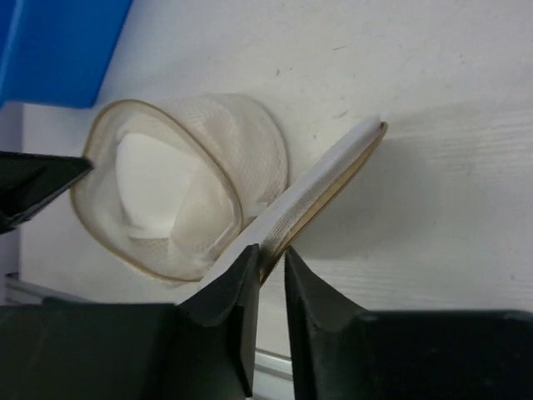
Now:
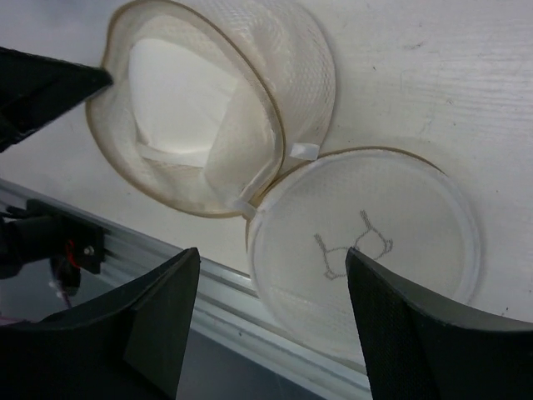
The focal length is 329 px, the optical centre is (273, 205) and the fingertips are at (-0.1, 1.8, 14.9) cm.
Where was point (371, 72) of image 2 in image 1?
[312, 139]
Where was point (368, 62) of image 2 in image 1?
[309, 133]
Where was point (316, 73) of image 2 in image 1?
[265, 147]
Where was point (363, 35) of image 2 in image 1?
[302, 113]
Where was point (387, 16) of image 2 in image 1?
[317, 96]
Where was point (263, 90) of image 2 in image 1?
[216, 167]
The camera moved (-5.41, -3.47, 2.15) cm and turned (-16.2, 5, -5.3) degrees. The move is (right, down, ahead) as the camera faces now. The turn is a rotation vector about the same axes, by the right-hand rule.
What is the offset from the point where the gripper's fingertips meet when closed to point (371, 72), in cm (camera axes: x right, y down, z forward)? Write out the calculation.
Same point in image 1: (312, 139)
Lens distortion: small
Corrected for the turn = (312, 139) rotated by (16.2, -5, 5.3) degrees = (297, 38)
Shift in x = 297 - 371 = -74 px
Pixels from centre = 297 - 273 = 24 px
Depth = (focal length * move right - pixels from centre * move ahead) / shift = (329 * (-5.41) - 24 * 2.15) / (-74) = (-1779.89 - 51.6) / (-74) = -1831.49 / (-74) = 24.7 cm
Right of the camera = (x - centre x) * depth / focal length = (371 - 273) * 24.7 / 329 = 7.4 cm
Down from the camera = (y - centre y) * depth / focal length = (72 - 205) * 24.7 / 329 = -10.0 cm
From the fingertips = (right, down, depth) - fingertips = (7.4, -10.0, 24.7) - (-0.1, 1.8, 14.9) = (7.5, -11.8, 9.8) cm
Would closing now pinch that exact spot? no
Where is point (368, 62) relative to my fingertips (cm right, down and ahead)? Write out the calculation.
Same point in image 1: (309, 133)
Lens distortion: small
Corrected for the turn = (309, 133) rotated by (16.2, -5, 5.3) degrees = (294, 30)
Shift in x = 294 - 368 = -74 px
Pixels from centre = 294 - 273 = 21 px
Depth = (focal length * move right - pixels from centre * move ahead) / shift = (329 * (-5.41) - 21 * 2.15) / (-74) = (-1779.89 - 45.15) / (-74) = -1825.04 / (-74) = 24.7 cm
Right of the camera = (x - centre x) * depth / focal length = (368 - 273) * 24.7 / 329 = 7.1 cm
Down from the camera = (y - centre y) * depth / focal length = (62 - 205) * 24.7 / 329 = -10.7 cm
From the fingertips = (right, down, depth) - fingertips = (7.1, -10.7, 24.7) - (-0.1, 1.8, 14.9) = (7.2, -12.5, 9.8) cm
Would closing now pinch that exact spot? no
